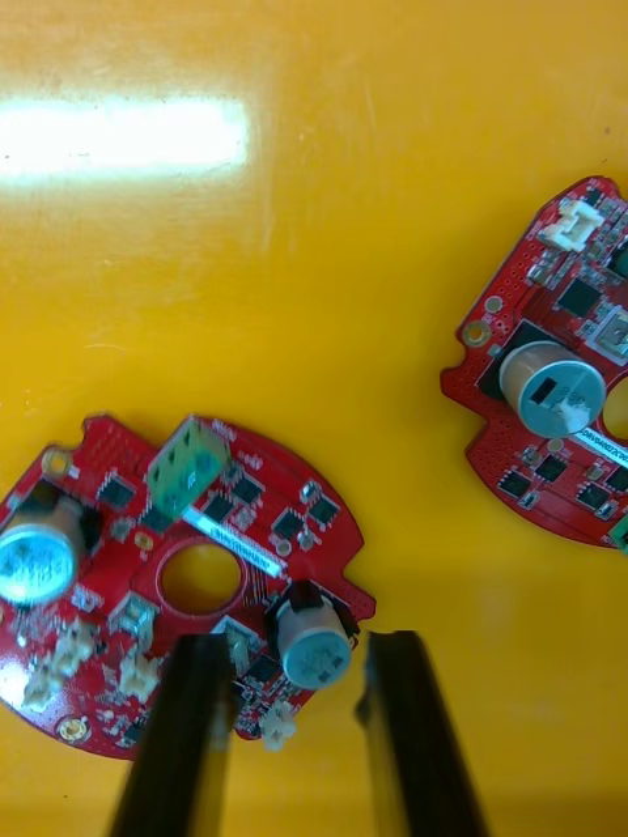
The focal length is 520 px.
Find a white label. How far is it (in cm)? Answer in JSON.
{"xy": [245, 547], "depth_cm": 12.2}
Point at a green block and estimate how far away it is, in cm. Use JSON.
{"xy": [192, 458], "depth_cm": 11.2}
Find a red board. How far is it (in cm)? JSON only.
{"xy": [94, 693], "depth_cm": 12.5}
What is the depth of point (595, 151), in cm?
10.4
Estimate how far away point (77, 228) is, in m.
0.105
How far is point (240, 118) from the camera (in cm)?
10.1
